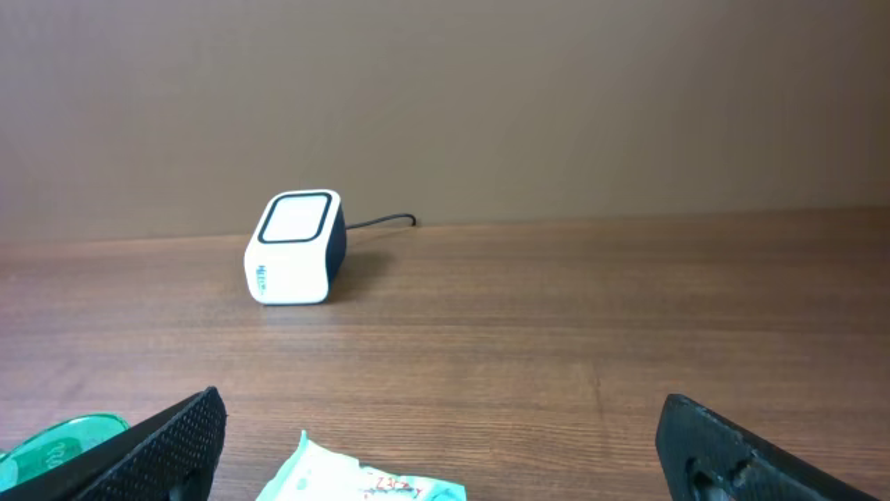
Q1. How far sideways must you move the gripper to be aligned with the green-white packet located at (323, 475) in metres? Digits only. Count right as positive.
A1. -0.068

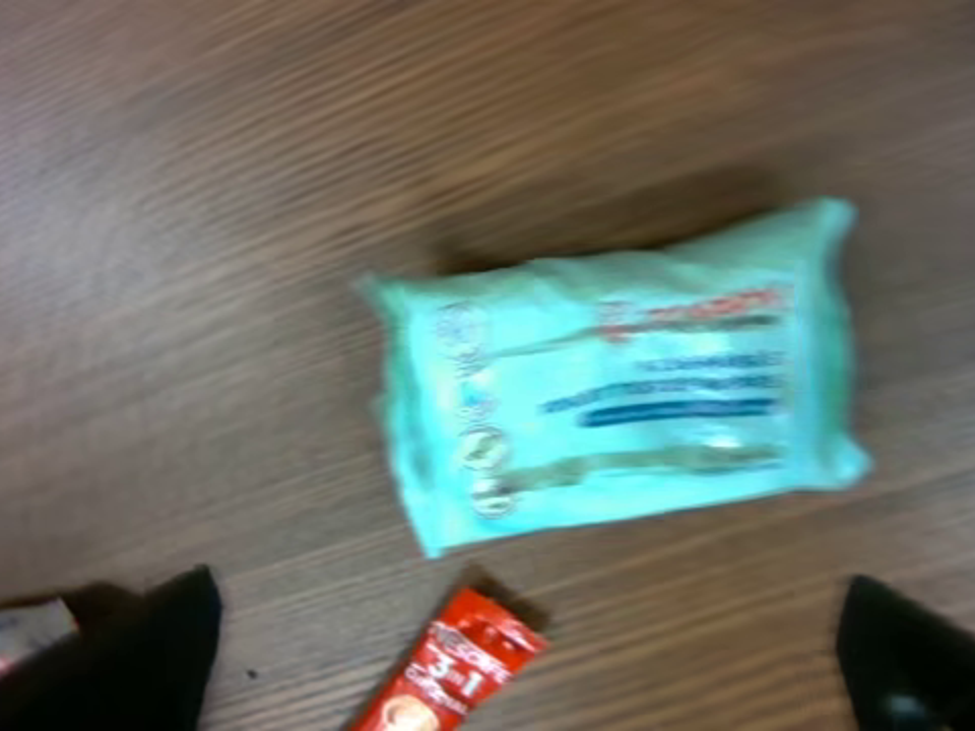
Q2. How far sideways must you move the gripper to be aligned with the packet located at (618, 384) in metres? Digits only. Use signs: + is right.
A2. 0.021

